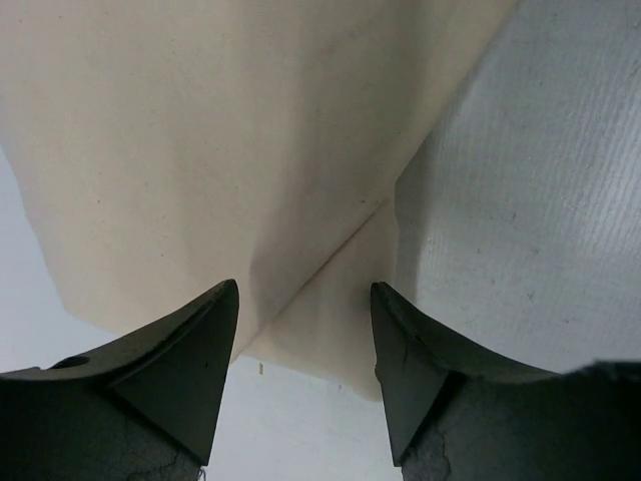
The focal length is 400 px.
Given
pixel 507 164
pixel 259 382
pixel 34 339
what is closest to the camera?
pixel 507 164

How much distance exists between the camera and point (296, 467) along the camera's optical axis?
310mm

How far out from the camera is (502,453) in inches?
2.04

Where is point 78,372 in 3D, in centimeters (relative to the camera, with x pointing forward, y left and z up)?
(6.5, 4.0, -2.1)

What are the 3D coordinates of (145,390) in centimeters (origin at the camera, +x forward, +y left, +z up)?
(7.3, 3.2, -2.7)

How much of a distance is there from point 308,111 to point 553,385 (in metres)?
0.149

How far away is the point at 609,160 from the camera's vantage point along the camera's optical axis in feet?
0.533

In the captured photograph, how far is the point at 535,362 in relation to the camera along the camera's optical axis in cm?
20.6

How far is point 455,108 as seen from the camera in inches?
6.98

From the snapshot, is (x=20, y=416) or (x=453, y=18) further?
(x=453, y=18)

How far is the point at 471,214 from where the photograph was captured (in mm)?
192

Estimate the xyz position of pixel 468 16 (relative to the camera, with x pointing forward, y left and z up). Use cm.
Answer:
(14.6, -5.6, 8.5)

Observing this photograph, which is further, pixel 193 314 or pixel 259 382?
pixel 259 382

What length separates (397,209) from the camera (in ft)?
0.671

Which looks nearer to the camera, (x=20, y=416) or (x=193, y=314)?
(x=20, y=416)

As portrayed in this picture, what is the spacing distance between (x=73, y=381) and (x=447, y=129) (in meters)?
0.174

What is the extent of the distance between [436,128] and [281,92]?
73 mm

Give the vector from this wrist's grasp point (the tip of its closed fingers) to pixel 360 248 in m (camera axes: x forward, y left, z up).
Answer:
(0.029, -0.024, 0.016)

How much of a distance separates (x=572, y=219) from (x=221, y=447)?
316 mm

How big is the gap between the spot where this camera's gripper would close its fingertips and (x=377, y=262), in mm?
44

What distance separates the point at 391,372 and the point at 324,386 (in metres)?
0.168

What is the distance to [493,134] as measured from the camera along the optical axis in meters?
0.175

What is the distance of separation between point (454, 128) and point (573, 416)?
16.4 centimetres

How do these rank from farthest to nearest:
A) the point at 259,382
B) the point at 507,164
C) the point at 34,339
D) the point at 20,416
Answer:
the point at 34,339 > the point at 259,382 > the point at 507,164 > the point at 20,416

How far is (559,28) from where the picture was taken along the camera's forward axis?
0.153 metres

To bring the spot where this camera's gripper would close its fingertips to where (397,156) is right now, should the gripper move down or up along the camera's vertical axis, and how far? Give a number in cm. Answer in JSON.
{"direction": "up", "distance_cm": 5.5}

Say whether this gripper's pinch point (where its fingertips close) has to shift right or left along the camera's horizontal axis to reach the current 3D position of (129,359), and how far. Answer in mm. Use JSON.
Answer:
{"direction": "left", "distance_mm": 32}
